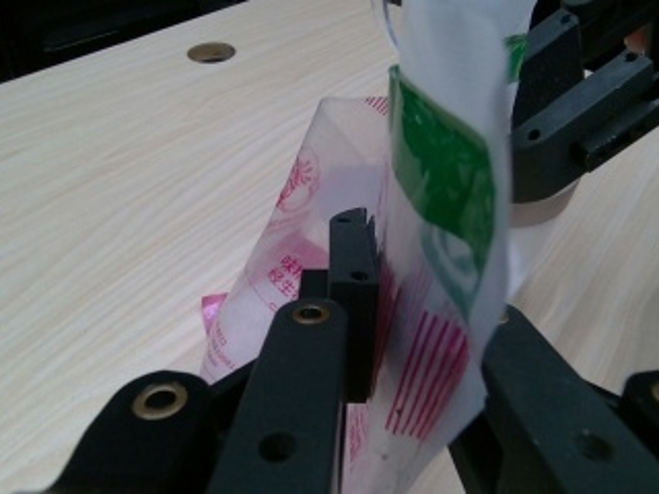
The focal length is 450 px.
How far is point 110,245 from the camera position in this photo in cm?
28.0

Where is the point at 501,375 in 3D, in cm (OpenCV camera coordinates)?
(2.4, 1.8, 6.1)

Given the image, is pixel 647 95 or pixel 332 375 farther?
pixel 647 95

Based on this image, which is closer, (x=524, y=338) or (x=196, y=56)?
(x=524, y=338)

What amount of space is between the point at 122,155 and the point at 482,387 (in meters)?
0.346

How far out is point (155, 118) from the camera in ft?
1.238

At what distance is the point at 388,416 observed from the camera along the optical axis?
8.1 centimetres

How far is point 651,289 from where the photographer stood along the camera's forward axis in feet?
0.871

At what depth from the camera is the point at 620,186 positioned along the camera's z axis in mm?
333

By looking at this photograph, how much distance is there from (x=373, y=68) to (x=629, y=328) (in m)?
0.330

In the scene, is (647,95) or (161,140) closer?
(647,95)

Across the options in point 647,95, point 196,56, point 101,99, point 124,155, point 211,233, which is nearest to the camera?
point 647,95

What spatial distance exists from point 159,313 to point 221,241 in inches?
2.36

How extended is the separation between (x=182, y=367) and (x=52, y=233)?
13.7 cm

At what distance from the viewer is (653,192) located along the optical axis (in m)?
0.329

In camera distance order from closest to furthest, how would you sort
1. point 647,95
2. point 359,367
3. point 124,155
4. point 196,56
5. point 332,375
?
point 332,375 < point 359,367 < point 647,95 < point 124,155 < point 196,56

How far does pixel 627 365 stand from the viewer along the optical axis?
0.230 metres

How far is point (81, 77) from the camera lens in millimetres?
423

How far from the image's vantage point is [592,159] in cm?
11.5

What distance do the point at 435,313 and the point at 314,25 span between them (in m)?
0.525

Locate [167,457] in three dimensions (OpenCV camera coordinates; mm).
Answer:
(-18, 23, 49)

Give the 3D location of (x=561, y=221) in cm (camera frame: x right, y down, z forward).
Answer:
(16.1, -1.8, 30.4)

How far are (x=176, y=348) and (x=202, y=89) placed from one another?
270mm
